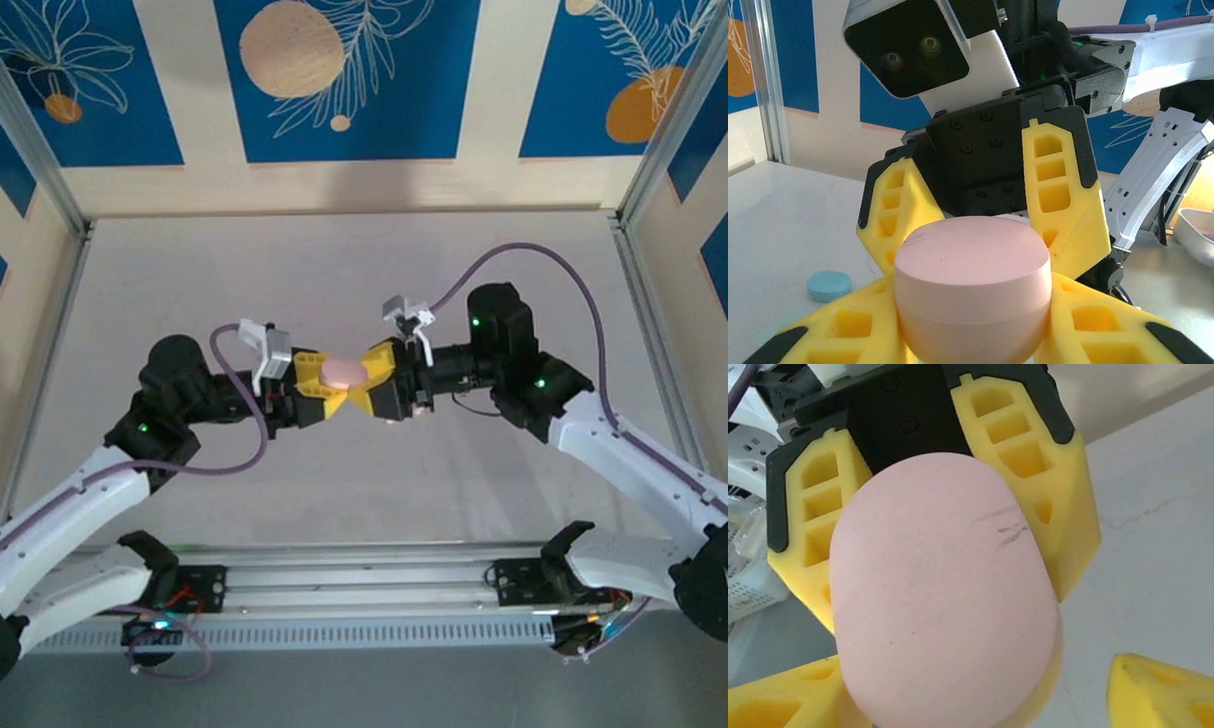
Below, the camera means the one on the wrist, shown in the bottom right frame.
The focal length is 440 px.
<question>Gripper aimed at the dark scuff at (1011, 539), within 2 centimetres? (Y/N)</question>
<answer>N</answer>
